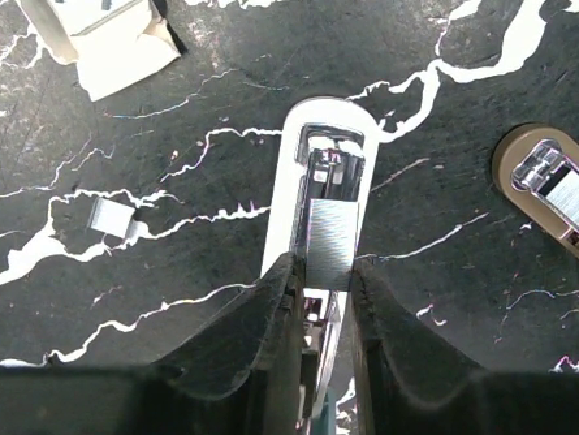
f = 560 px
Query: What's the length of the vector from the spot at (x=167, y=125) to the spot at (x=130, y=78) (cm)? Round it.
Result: 2 centimeters
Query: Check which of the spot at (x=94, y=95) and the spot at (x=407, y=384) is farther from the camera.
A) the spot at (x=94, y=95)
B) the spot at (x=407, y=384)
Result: A) the spot at (x=94, y=95)
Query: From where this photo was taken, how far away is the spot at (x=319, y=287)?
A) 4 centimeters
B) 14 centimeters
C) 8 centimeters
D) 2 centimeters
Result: B) 14 centimeters
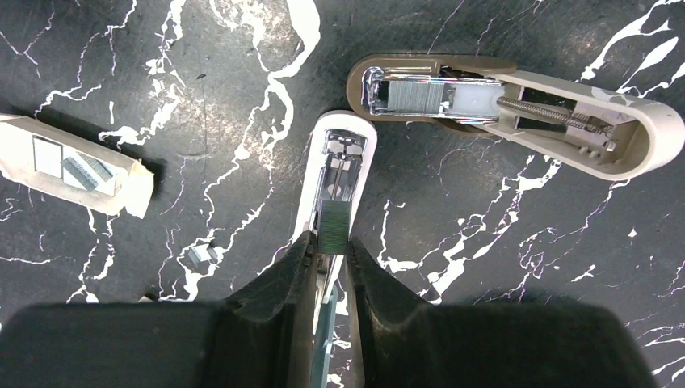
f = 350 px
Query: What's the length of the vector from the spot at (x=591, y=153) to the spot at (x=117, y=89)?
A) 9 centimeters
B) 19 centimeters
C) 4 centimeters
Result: B) 19 centimeters
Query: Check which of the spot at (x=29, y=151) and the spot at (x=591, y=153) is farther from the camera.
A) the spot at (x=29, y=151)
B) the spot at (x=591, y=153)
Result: A) the spot at (x=29, y=151)
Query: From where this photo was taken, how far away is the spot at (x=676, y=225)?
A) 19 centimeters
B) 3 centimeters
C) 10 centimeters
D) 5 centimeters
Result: A) 19 centimeters
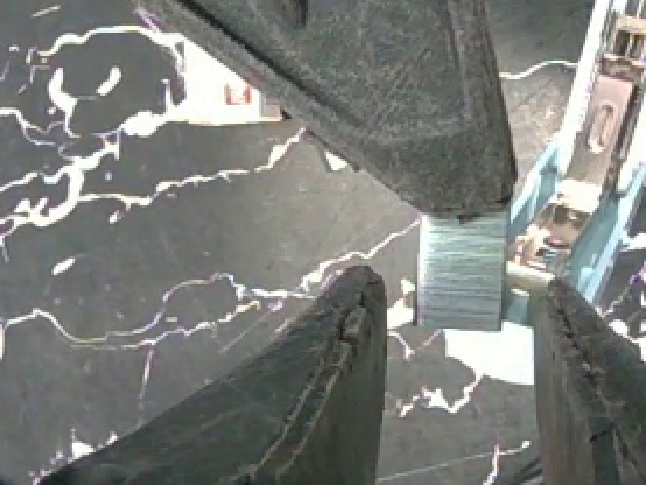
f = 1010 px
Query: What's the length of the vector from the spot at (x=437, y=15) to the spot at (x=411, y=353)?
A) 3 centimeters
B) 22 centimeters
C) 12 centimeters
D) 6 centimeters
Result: B) 22 centimeters
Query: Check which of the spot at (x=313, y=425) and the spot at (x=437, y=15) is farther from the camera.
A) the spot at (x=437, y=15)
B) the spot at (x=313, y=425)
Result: A) the spot at (x=437, y=15)
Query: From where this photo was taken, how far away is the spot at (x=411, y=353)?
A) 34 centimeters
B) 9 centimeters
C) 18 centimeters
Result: A) 34 centimeters
